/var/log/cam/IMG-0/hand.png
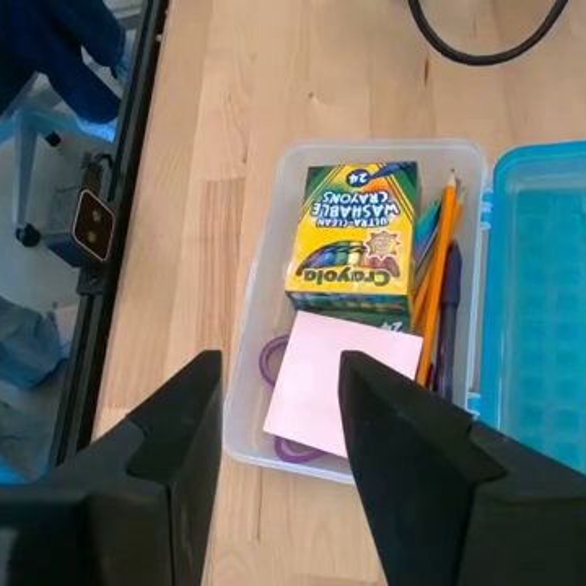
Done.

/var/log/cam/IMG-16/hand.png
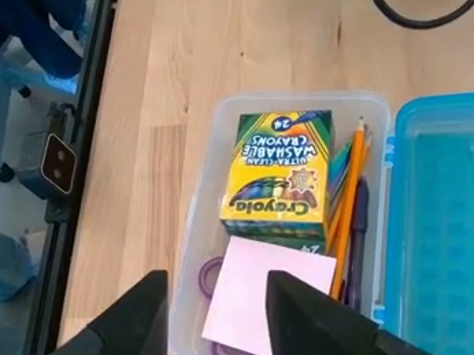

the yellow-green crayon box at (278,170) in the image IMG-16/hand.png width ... 7.2 cm
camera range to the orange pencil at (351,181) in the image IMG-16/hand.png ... 32.2 cm
